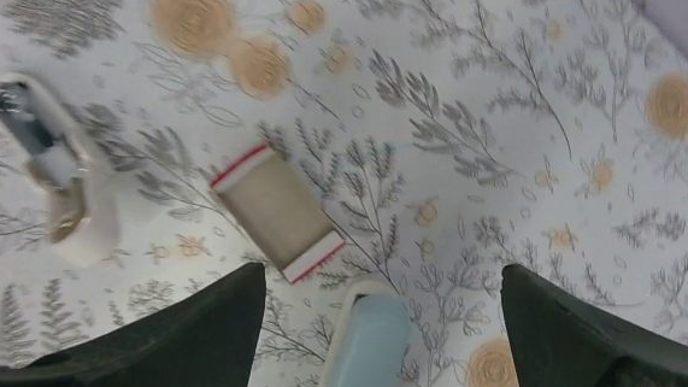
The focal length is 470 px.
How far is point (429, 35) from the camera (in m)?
0.27
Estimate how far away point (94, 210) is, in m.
0.18
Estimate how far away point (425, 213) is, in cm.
27.2
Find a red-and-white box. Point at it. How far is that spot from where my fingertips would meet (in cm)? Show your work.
Where the fingertips would meet: at (382, 274), depth: about 14.9 cm
Red-and-white box: at (262, 191), depth: about 25.0 cm
Forward = object depth - fingertip depth = 25.0 - 14.9 = 10.1 cm
Right of the fingertips: about -6.4 cm
Down from the fingertips: about -3.1 cm
Distance = sqrt(forward^2 + right^2 + down^2) = sqrt(10.1^2 + (-6.4)^2 + (-3.1)^2) = 12.4 cm
